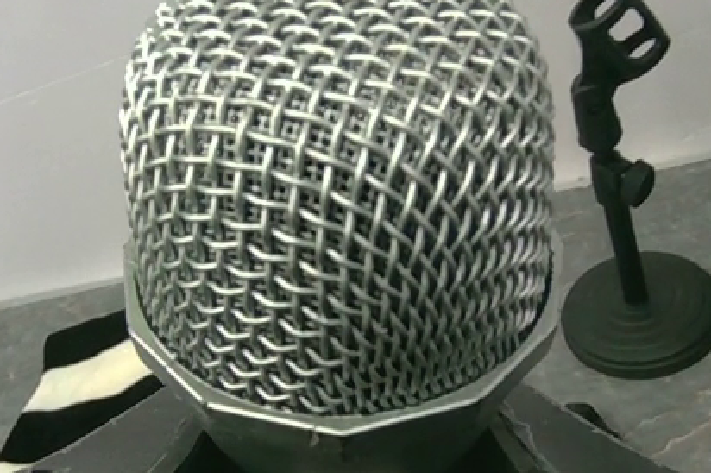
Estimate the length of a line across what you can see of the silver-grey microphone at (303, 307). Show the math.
Actual size: about 4.8 cm
Edge pixels: (131, 313), (555, 299)
Apparent size = sqrt((555 - 131)^2 + (313 - 299)^2) = 424 px
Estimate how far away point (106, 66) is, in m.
0.717
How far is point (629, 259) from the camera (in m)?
0.503
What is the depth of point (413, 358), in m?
0.074
